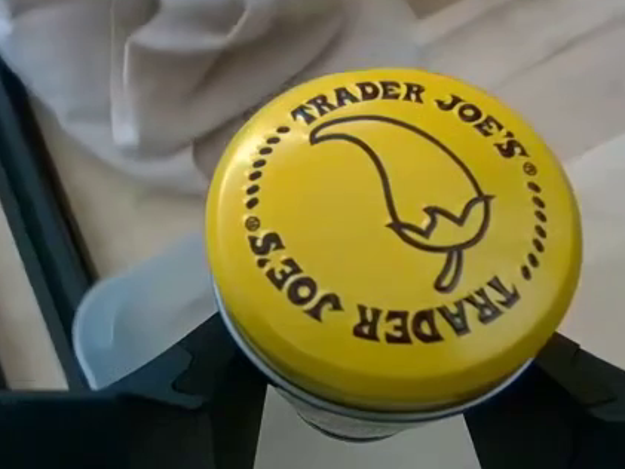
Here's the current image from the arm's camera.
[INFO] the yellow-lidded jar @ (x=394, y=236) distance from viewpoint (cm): 5.9
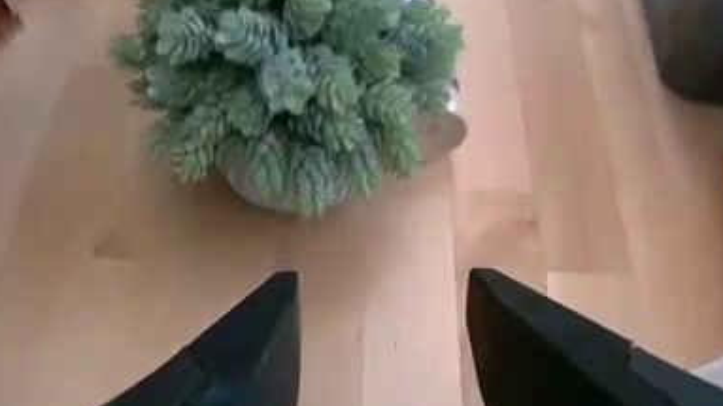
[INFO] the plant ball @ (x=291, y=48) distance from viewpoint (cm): 23.6
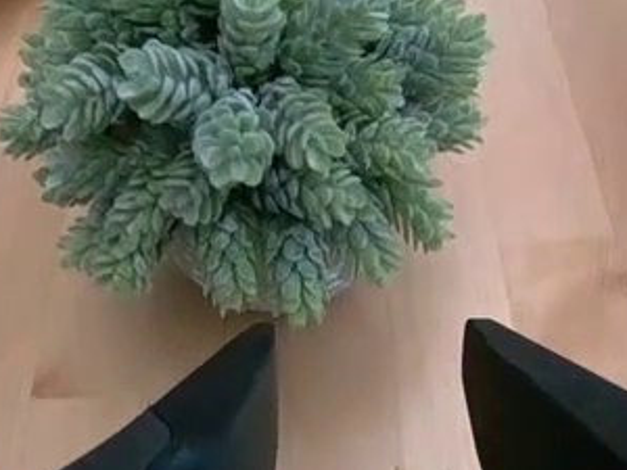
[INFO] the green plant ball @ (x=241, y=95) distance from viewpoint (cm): 17.4
